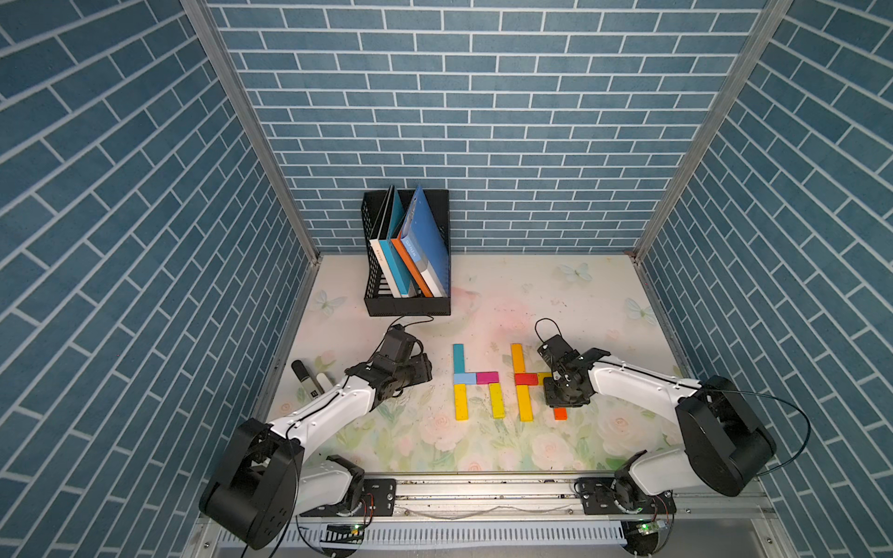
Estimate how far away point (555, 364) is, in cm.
74.5
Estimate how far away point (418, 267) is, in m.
0.916
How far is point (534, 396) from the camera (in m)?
0.907
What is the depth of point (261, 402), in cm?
94.2
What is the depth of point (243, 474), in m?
0.444
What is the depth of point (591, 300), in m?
1.121
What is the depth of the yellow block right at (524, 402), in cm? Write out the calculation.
Physical size ≈ 9.3 cm
Opposite edges: (522, 384), (527, 421)
Size in the image = √((527 - 522)² + (421 - 384)²) = 37 px
Focal length ≈ 340 px
Distance = focal length · physical size / size in the image = 340 · 9.3 / 37 = 85.5 cm
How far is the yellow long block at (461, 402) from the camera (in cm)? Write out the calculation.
Physical size ≈ 9.1 cm
Opposite edges: (461, 383), (461, 420)
Size in the image = 420 - 383 = 37 px
Distance = focal length · physical size / size in the image = 340 · 9.1 / 37 = 83.6 cm
